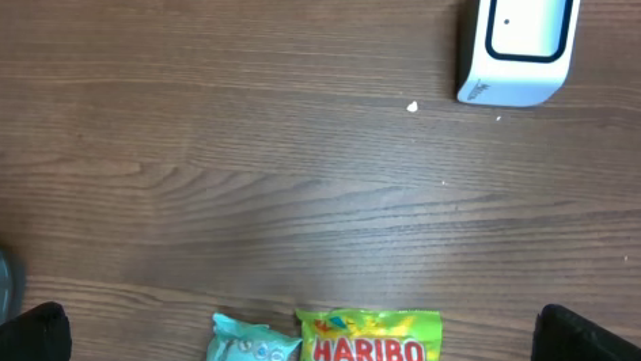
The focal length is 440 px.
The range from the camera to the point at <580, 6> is 49.3 cm.
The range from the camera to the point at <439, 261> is 44.8 cm.
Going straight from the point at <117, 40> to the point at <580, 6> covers 51.0 cm.
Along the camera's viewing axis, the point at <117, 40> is 46.8 cm out.
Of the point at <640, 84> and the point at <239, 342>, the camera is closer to the point at <239, 342>.
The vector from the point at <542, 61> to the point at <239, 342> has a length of 37.7 cm.
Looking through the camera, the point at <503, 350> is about 43.8 cm away.
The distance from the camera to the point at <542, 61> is 41.3 cm.
